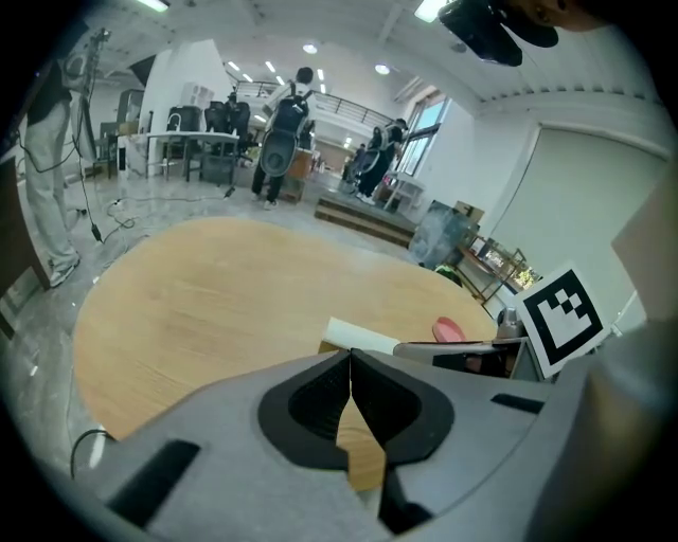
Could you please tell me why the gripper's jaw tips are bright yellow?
The gripper's jaw tips are actually black, not bright yellow.

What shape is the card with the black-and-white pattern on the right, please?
Square

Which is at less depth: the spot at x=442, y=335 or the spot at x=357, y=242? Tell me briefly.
That's the spot at x=442, y=335.

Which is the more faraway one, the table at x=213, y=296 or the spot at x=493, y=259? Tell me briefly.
The spot at x=493, y=259, it's more distant.

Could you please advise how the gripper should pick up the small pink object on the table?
Gently, by its edges

